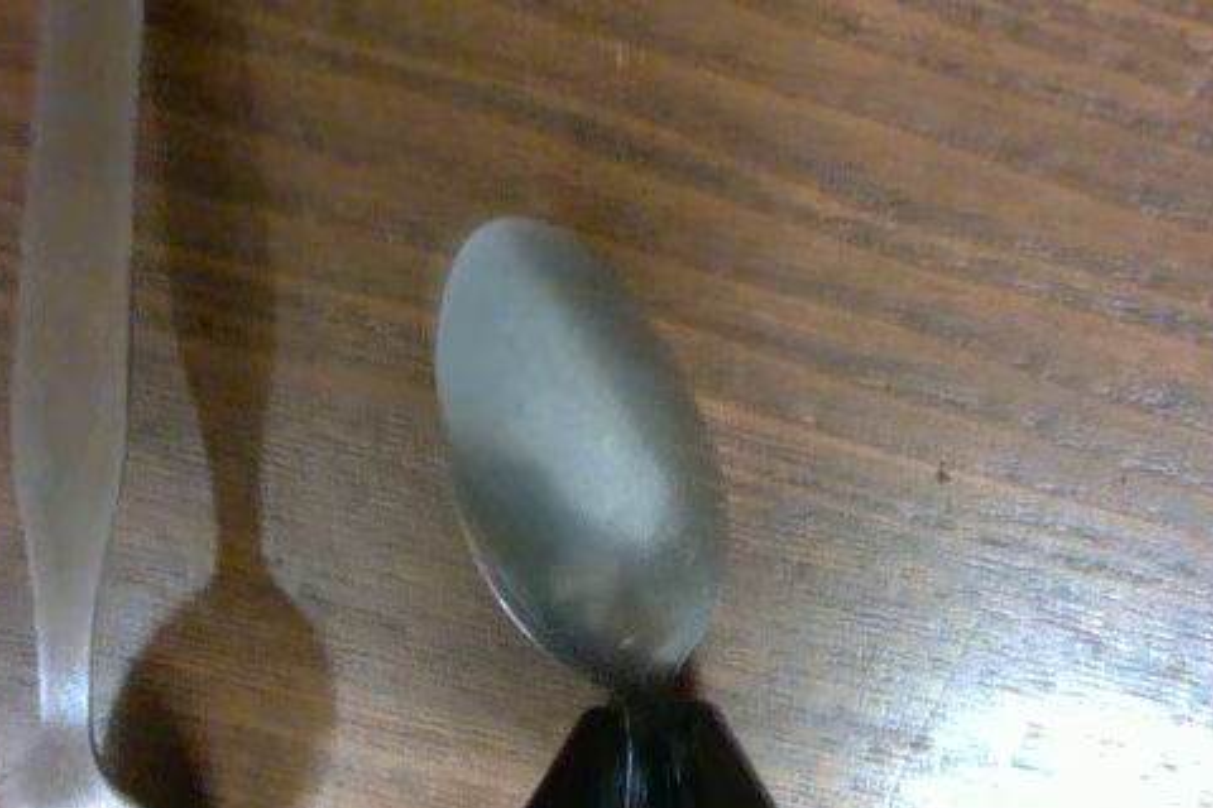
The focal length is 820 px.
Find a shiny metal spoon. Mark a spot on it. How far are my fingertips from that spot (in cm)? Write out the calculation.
Where the fingertips would meet: at (648, 746), depth: about 9.5 cm
Shiny metal spoon: at (585, 458), depth: about 8.6 cm
Forward = object depth - fingertip depth = 8.6 - 9.5 = -0.9 cm
Right of the fingertips: about -0.7 cm
Down from the fingertips: about -3.4 cm
Total distance = sqrt(forward^2 + right^2 + down^2) = sqrt((-0.9)^2 + (-0.7)^2 + (-3.4)^2) = 3.6 cm
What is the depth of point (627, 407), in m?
0.085
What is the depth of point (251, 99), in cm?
7.8
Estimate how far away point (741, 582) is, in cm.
9.2
